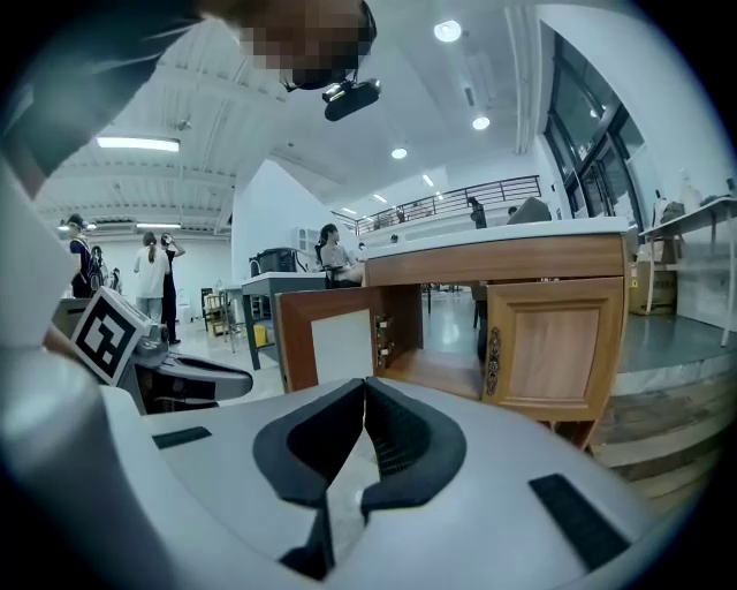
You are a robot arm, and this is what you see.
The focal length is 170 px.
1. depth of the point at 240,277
232.6 centimeters.
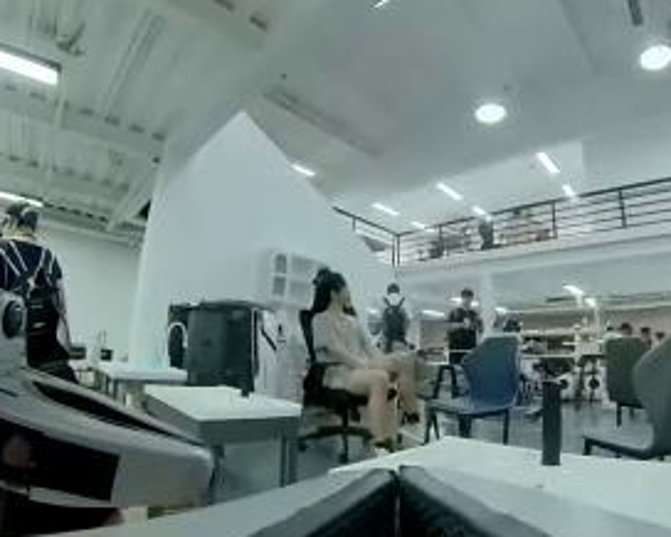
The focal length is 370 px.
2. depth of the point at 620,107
461.9 centimeters.
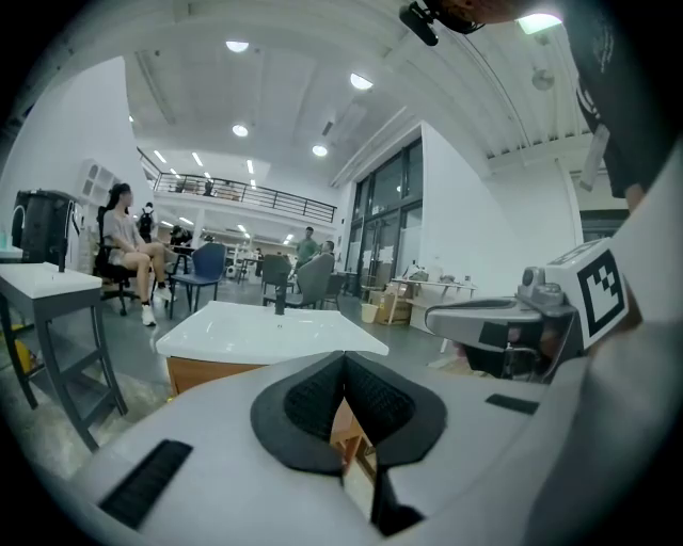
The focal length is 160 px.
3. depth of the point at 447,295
196.3 centimeters.
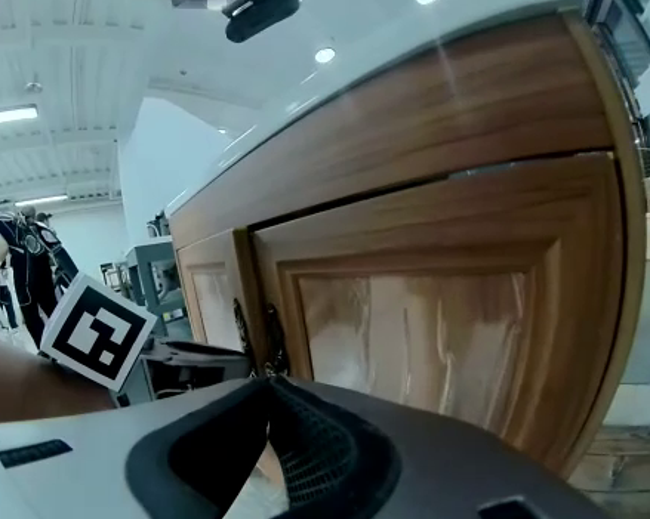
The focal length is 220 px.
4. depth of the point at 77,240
281.4 centimeters.
